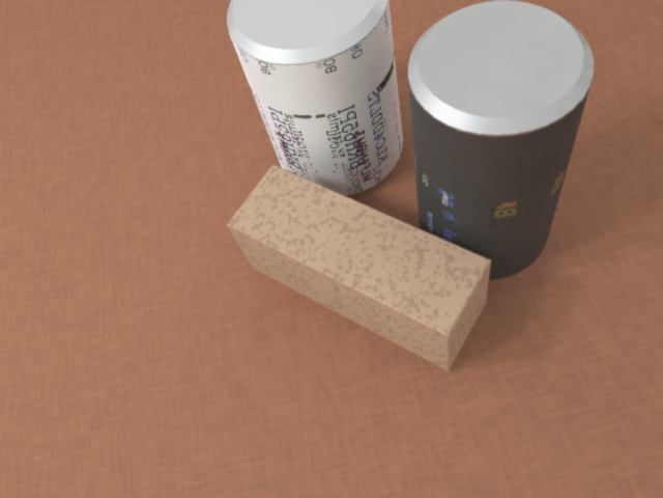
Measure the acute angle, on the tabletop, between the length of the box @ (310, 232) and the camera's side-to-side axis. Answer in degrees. 32 degrees
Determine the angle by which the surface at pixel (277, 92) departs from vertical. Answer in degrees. 0 degrees
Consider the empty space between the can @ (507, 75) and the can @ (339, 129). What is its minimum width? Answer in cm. 3 cm
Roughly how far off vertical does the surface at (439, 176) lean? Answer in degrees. 0 degrees
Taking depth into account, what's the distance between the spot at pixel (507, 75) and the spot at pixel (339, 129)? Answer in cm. 10 cm
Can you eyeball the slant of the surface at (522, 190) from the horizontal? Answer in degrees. 90 degrees
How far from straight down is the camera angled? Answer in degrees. 31 degrees
